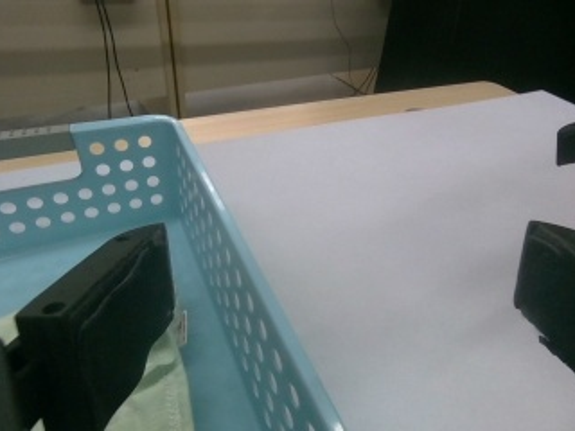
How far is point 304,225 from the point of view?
12.66 inches

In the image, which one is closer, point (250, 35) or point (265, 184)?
point (265, 184)

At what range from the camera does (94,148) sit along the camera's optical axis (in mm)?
256

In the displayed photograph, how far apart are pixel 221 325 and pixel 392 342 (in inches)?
4.17

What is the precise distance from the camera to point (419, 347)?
0.786 ft

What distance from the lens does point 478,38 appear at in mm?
1270

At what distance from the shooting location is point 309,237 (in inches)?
12.17

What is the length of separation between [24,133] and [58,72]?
121.4 centimetres

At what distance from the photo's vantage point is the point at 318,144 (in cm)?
42.7

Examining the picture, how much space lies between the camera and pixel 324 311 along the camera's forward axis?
0.256 metres

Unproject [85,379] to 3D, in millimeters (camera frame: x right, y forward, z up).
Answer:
(-32, 64, -26)

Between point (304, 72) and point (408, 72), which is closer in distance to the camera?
point (408, 72)

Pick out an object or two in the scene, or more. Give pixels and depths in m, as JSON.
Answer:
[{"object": "light blue perforated basket", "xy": [221, 270], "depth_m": 0.207}, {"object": "pale green cloth", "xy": [151, 404], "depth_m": 0.177}]

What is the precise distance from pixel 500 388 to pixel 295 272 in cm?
14.7

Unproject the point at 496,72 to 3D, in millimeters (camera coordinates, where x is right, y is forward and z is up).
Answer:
(676, 1221, 461)

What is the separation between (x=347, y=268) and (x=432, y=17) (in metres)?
1.342

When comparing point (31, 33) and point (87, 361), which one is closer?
point (87, 361)

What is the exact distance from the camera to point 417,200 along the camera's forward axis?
1.182ft
